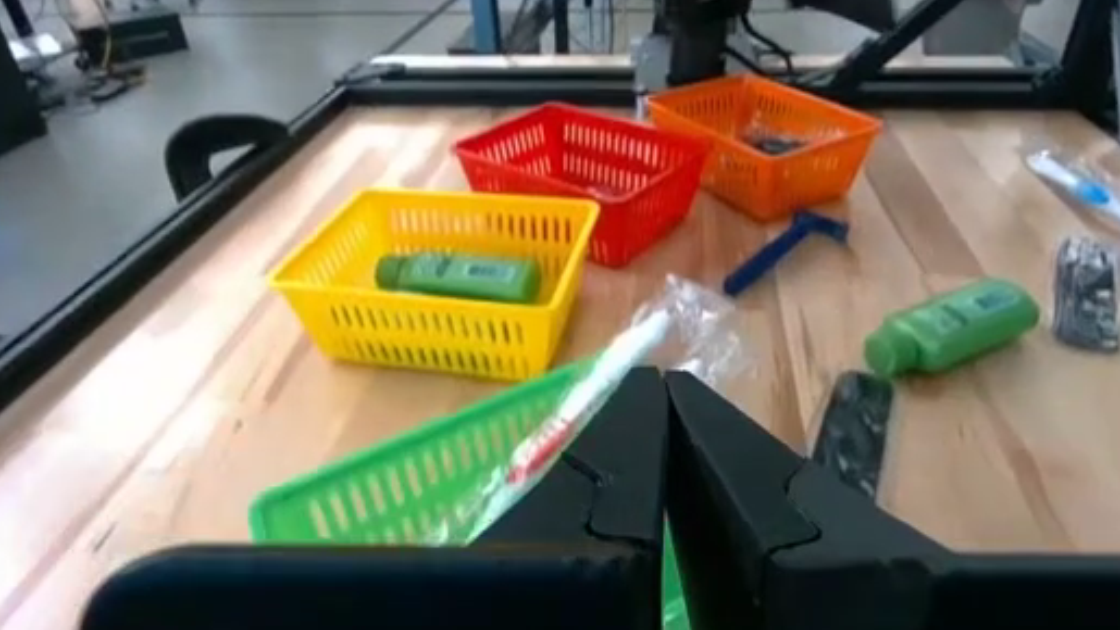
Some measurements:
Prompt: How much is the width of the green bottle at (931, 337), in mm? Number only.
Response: 37

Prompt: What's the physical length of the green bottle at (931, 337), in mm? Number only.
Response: 97

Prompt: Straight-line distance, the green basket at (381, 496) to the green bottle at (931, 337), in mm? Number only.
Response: 272

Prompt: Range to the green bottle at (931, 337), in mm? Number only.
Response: 356

